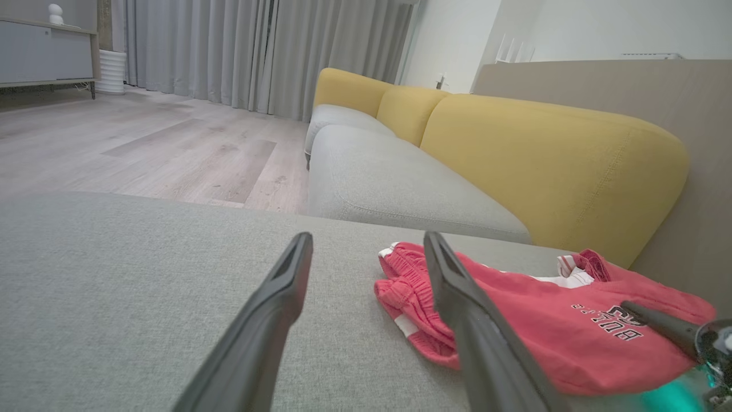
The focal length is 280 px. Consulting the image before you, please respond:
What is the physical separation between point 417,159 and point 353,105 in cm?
184.3

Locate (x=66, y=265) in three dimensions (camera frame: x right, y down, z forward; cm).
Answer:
(-24.9, 3.9, 22.1)

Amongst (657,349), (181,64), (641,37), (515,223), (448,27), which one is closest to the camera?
(657,349)

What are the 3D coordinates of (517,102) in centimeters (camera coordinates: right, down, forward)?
(56.8, -43.6, 103.8)

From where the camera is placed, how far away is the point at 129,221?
299mm

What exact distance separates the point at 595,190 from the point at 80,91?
11.308ft

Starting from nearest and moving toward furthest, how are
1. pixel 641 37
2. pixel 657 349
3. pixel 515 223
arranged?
pixel 657 349
pixel 515 223
pixel 641 37

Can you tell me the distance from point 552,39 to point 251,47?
2.860 m

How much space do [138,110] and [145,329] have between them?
2.667 m

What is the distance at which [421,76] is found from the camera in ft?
8.623

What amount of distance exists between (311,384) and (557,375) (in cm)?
18.0

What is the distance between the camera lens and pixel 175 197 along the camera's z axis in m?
1.080

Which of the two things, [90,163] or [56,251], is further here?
[90,163]

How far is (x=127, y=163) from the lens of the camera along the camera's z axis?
1.238 meters

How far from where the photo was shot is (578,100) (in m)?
1.060

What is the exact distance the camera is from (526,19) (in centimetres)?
163.5

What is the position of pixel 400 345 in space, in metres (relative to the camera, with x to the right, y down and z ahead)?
(0.028, 0.103, 0.224)

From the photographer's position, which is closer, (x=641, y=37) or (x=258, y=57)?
(x=641, y=37)

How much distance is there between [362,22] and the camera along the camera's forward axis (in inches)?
122.10

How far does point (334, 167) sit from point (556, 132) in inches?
25.24

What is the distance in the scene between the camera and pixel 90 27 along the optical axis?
2161mm

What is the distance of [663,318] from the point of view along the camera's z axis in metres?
0.243

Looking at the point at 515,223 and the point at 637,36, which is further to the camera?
the point at 637,36
